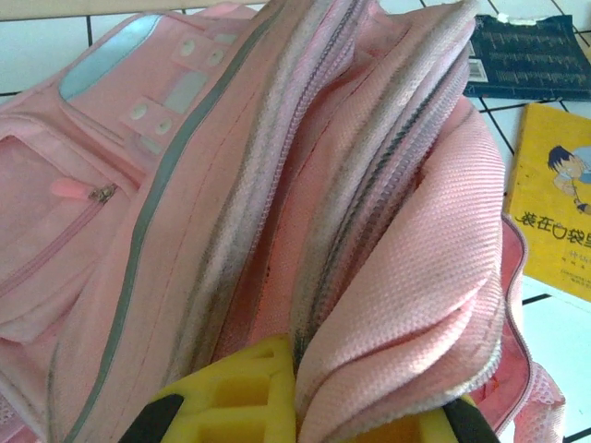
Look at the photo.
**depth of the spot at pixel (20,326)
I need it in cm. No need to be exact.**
Looks like 22 centimetres.

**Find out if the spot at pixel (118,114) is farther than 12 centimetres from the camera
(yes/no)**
yes

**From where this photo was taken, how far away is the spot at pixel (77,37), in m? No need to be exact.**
It's about 0.37 metres away.

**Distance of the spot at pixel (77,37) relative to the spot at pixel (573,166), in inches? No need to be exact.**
My estimate is 21 inches.

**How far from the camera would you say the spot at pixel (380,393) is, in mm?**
Estimated at 57 millimetres.

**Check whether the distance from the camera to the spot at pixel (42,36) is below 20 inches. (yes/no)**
yes

